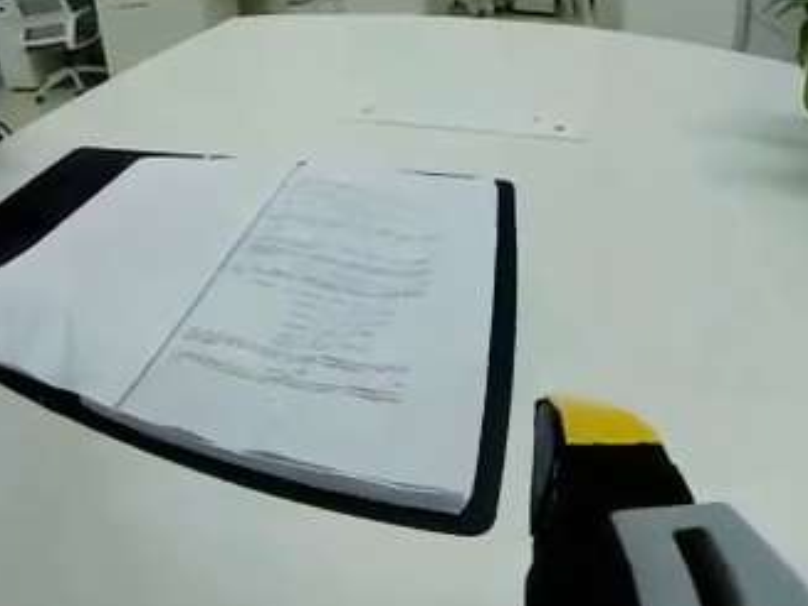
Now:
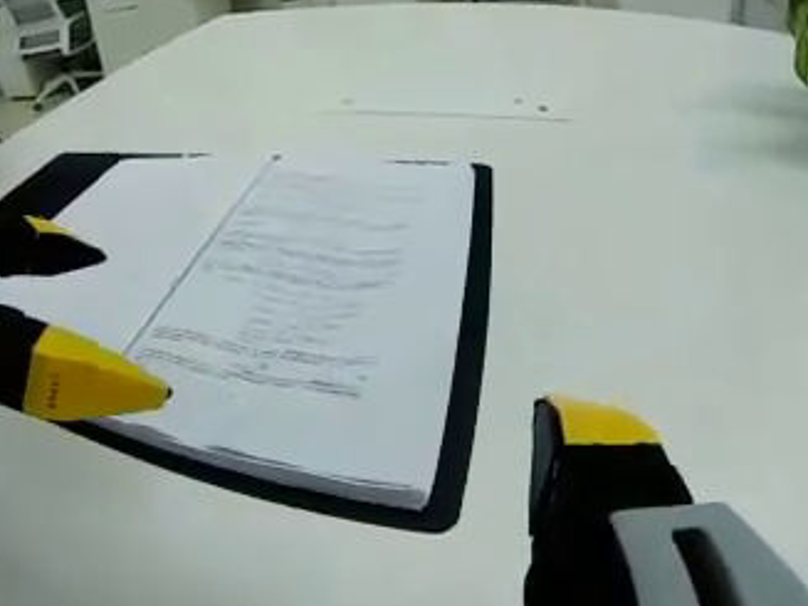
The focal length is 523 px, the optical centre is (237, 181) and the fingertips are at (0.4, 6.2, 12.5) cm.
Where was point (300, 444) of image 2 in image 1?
[340, 448]
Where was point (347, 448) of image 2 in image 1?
[386, 454]
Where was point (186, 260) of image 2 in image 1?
[215, 263]
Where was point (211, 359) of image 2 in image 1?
[247, 363]
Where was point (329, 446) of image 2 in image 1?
[370, 451]
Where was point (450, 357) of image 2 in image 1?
[483, 368]
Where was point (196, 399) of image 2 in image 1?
[233, 402]
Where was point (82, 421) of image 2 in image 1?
[111, 421]
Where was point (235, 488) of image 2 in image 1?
[269, 490]
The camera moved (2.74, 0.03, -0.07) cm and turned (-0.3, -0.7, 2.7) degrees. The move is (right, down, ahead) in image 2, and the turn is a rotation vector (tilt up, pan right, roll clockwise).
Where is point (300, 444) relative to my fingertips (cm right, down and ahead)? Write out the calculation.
Same point in image 1: (340, 448)
Lens distortion: too large to triangulate
Depth by eye: about 21.8 cm
Right of the camera: about 2.9 cm
Down from the camera: about 12.1 cm
From the fingertips = (right, down, depth) - fingertips = (2.9, 12.1, 21.8) - (0.4, 6.2, 12.5) = (2.5, 5.9, 9.3) cm
Between the fingers? no
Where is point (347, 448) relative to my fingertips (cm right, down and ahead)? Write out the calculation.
Same point in image 1: (386, 454)
Lens distortion: too large to triangulate
Depth by eye: about 21.1 cm
Right of the camera: about 4.9 cm
Down from the camera: about 12.1 cm
From the fingertips = (right, down, depth) - fingertips = (4.9, 12.1, 21.1) - (0.4, 6.2, 12.5) = (4.5, 5.9, 8.6) cm
Between the fingers? no
